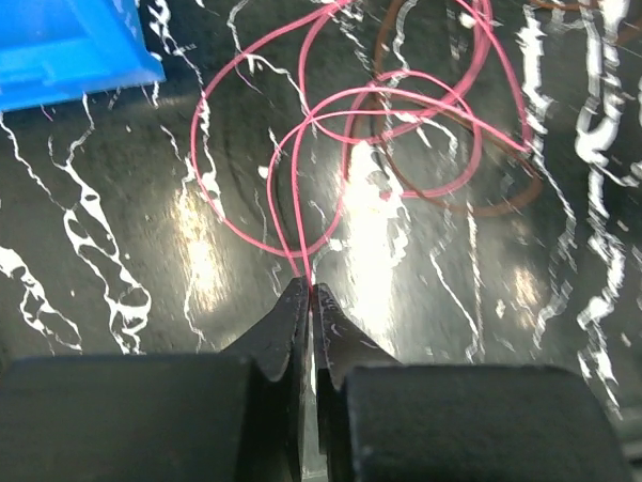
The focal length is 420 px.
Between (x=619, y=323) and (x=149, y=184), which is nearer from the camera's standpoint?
(x=149, y=184)

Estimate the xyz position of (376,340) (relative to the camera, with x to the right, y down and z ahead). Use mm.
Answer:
(34, 60, 254)

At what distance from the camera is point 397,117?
230 millimetres

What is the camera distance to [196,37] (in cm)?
21.6

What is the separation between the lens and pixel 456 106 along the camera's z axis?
0.756 ft

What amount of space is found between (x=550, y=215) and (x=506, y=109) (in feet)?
0.222

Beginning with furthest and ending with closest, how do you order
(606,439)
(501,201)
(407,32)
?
(501,201), (407,32), (606,439)

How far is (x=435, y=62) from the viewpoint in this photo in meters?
0.225

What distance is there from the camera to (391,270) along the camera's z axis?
24.6 cm

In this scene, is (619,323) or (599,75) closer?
(599,75)

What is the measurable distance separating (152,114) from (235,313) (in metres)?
0.120

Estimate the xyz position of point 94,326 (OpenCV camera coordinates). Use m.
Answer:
(-0.133, 0.050, 0.243)

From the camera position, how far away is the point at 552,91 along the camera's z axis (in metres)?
0.232

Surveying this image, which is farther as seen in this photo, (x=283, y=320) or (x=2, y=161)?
(x=2, y=161)

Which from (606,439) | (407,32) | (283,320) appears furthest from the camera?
(407,32)

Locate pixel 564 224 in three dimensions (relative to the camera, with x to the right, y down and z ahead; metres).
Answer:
(0.145, -0.010, 0.247)

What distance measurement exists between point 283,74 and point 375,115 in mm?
55

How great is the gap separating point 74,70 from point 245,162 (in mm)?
90

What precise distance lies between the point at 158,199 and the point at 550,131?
0.225 m

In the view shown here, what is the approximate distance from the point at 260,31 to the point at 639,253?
0.258 meters

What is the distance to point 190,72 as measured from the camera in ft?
0.720

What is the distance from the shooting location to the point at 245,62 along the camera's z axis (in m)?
0.220

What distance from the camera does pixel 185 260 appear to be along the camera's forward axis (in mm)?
238
